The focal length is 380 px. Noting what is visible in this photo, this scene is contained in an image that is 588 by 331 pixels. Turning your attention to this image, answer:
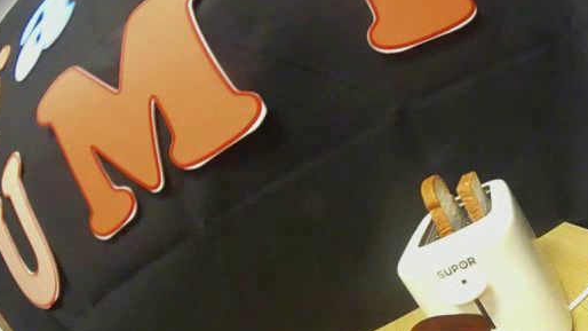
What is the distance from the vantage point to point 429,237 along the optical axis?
382mm

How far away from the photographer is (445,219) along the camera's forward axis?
14.39 inches

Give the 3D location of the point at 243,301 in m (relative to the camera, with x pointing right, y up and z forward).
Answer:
(-0.094, -0.238, 0.554)

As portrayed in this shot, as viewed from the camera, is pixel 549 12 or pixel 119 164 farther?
pixel 119 164

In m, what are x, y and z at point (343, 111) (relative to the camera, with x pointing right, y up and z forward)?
(0.064, 0.083, 0.492)

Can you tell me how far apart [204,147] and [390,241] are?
313 mm

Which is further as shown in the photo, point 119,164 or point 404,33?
point 119,164

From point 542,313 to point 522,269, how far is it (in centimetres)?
5.9

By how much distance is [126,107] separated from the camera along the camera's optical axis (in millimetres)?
545

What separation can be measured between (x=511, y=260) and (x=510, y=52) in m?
0.354

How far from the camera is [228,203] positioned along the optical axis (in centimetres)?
53.3

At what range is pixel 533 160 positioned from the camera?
45.5 cm

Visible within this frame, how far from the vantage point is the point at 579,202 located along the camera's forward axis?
1.529ft

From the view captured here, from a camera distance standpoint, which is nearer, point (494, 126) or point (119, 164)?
point (494, 126)

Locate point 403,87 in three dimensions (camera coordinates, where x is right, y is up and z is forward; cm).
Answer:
(14.1, 12.3, 47.5)

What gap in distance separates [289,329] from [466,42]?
0.570 metres

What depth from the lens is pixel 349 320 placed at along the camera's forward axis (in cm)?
53.4

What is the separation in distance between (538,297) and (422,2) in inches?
17.68

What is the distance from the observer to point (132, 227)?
0.560 m

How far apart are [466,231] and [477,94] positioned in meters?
0.265

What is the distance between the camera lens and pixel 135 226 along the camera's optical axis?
55.9cm
